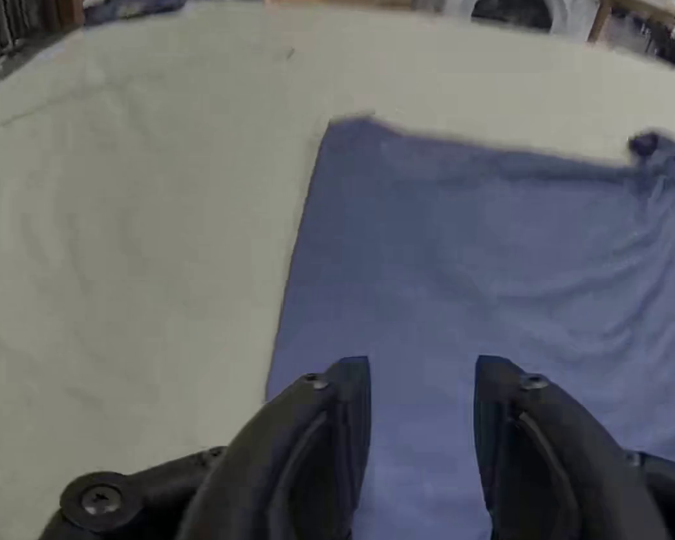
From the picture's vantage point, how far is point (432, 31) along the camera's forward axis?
669 millimetres

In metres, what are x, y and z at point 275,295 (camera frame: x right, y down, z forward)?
(-0.047, 0.020, 0.283)

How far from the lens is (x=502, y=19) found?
1.134 m

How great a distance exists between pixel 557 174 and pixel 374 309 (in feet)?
0.881

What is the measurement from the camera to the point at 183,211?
0.330m

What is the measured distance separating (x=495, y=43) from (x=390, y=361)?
0.754m

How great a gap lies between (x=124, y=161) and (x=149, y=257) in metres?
0.152

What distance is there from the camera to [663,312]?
0.250 meters

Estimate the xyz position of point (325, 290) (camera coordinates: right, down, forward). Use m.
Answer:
(-0.009, 0.016, 0.284)

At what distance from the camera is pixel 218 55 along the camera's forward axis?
0.543 meters

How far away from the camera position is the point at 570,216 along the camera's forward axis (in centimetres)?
32.3

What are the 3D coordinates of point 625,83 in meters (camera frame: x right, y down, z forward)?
(0.636, -0.400, 0.567)

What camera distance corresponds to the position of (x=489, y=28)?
2.400 feet

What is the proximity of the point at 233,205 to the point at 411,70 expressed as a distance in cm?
38.2

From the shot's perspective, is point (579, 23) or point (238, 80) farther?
point (579, 23)

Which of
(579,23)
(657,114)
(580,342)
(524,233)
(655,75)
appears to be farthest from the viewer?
(579,23)

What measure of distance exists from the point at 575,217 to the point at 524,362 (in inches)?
7.14

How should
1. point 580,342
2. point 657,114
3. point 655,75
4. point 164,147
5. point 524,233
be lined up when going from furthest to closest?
1. point 655,75
2. point 657,114
3. point 164,147
4. point 524,233
5. point 580,342

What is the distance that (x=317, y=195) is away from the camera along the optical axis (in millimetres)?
340

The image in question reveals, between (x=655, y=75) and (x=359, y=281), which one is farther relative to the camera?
(x=655, y=75)

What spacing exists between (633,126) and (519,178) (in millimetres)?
341

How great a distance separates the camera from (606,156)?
388 millimetres

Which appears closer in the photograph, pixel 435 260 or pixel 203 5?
pixel 435 260
